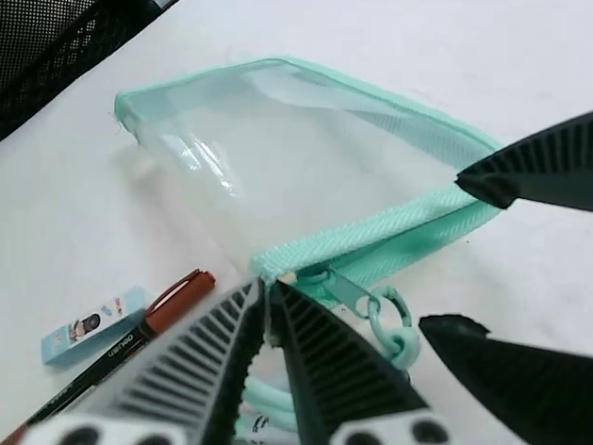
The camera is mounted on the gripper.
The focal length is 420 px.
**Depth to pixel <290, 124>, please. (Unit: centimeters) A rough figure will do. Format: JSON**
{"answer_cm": 31}

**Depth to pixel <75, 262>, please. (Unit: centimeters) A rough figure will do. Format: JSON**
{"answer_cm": 30}

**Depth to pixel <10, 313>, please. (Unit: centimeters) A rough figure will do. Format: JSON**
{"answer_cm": 29}

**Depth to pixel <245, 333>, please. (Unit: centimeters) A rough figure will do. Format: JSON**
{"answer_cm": 11}

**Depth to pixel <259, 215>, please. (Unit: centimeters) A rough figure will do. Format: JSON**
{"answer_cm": 27}

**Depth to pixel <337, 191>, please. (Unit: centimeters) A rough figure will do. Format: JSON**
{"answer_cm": 26}

